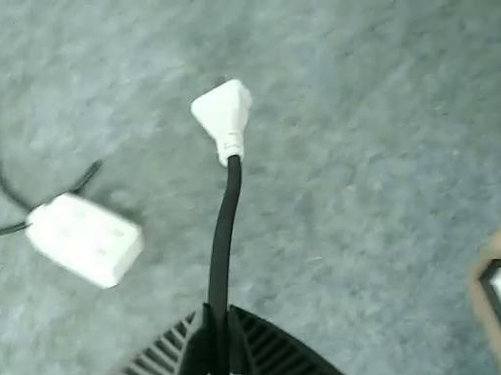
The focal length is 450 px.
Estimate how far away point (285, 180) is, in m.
0.24
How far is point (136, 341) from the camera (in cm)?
24.2
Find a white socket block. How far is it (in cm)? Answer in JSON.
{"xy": [83, 236], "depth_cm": 22.5}
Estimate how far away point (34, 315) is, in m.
0.25
